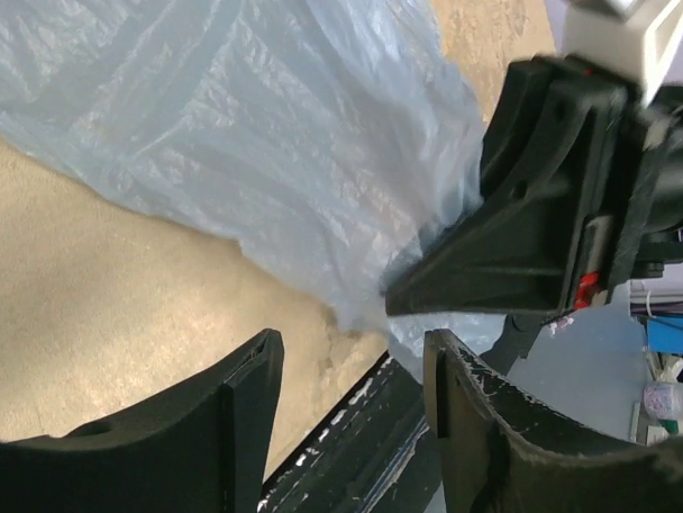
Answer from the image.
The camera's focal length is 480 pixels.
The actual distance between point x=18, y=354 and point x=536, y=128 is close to 218mm.
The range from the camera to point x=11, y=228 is 198mm.
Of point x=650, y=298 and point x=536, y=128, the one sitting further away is point x=650, y=298.
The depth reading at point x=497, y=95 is 493mm.
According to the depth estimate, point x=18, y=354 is 196mm from the camera.
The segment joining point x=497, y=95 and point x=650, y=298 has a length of 482mm.
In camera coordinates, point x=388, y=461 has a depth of 326mm.
